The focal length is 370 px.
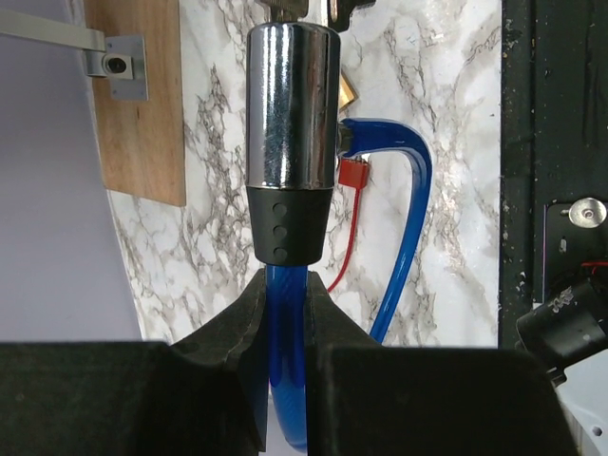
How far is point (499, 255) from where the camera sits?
1.355ft

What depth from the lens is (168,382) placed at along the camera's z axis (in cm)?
4.2

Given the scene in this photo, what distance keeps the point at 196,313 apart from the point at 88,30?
0.493 m

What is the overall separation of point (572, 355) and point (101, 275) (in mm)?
787

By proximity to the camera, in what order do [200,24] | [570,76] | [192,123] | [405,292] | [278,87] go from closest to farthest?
[278,87] < [570,76] < [405,292] < [200,24] < [192,123]

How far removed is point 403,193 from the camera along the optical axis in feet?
1.473

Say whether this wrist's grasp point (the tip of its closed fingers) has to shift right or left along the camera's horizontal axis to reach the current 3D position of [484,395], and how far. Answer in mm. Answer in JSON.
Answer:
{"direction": "right", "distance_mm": 21}

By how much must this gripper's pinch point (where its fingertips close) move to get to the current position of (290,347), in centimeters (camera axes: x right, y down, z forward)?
(0.2, 1.5, -3.9)

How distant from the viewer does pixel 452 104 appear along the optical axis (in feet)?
1.307

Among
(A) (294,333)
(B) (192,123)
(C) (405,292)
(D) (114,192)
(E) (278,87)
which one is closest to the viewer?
(E) (278,87)

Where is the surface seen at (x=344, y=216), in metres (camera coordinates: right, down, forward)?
(0.050, -0.022, 0.496)

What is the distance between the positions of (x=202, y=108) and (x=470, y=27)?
15.15 inches

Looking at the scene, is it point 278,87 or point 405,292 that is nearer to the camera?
point 278,87

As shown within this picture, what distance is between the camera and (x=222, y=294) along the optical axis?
654mm

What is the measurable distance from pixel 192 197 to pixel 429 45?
1.404ft

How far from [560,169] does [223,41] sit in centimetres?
45.3

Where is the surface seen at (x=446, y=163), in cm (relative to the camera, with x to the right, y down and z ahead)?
(15.7, -7.7, 41.6)

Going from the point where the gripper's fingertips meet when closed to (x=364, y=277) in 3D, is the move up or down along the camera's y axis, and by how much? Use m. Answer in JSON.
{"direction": "down", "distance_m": 0.042}

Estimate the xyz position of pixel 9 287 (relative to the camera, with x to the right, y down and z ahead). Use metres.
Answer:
(-0.501, 0.093, 0.622)

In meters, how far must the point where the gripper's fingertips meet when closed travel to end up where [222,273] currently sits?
0.513

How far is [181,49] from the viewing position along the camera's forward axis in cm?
56.7

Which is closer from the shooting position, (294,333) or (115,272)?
(294,333)

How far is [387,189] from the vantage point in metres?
0.458

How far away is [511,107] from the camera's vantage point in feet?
1.240

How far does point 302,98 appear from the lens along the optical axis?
3.40 inches

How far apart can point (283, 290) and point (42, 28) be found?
1.968 ft

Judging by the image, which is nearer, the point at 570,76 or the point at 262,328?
the point at 262,328
